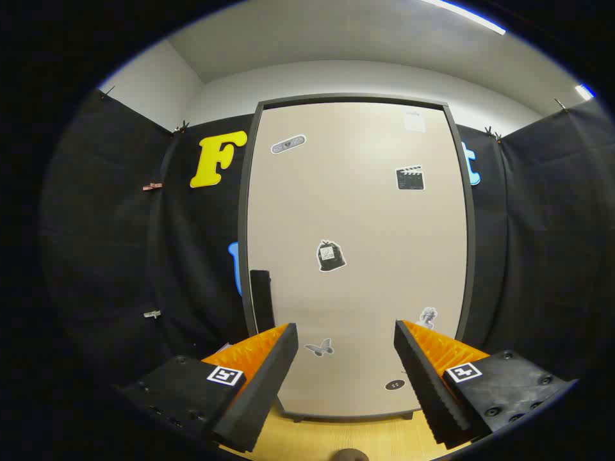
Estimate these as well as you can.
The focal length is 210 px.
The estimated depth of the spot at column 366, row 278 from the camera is 11.2 in.
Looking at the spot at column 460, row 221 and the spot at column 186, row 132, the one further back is the spot at column 186, row 132.
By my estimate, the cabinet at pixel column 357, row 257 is 11.4 in from the camera.
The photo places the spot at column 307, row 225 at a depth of 12.1 in.
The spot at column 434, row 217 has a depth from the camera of 10.4 in.
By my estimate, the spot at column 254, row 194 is 13.0 in from the camera.
